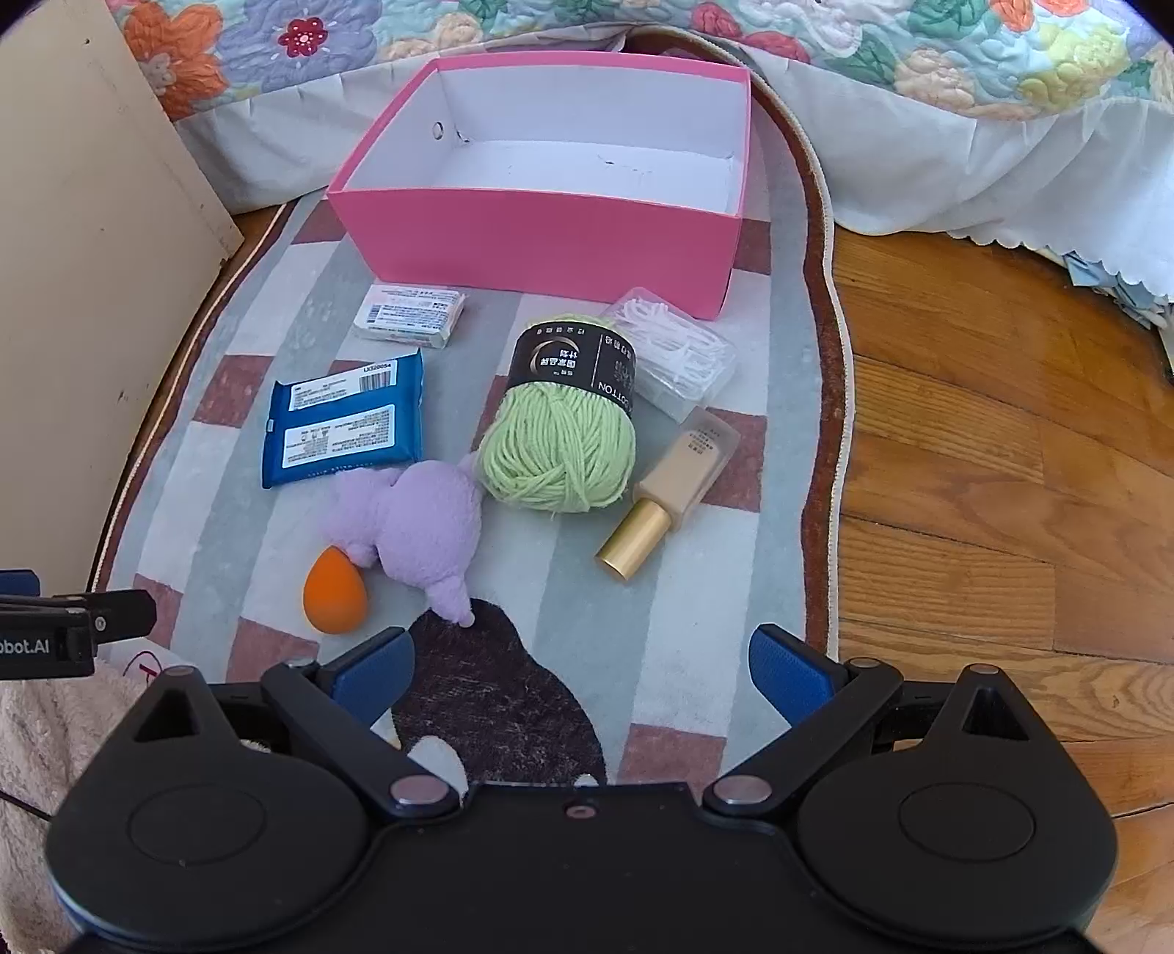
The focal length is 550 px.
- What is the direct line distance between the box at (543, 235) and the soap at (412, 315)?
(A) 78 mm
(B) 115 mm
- (B) 115 mm
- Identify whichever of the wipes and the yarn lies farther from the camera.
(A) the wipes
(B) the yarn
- (A) the wipes
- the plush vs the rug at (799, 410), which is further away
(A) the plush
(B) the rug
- (B) the rug
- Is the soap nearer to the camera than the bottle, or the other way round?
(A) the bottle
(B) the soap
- (A) the bottle
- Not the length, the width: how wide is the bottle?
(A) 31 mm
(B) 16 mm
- (A) 31 mm
